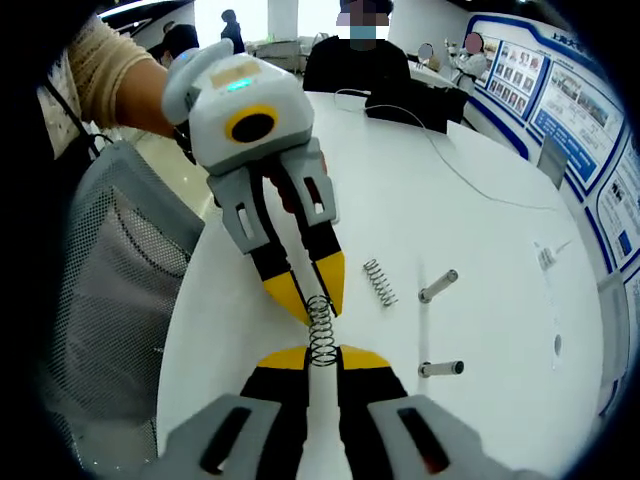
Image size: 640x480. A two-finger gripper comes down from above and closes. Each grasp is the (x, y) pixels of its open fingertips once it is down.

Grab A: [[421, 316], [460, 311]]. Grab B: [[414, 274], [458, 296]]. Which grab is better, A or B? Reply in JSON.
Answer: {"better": "B", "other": "misses"}

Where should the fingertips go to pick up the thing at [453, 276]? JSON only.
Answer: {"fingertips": [[434, 313], [439, 264]]}

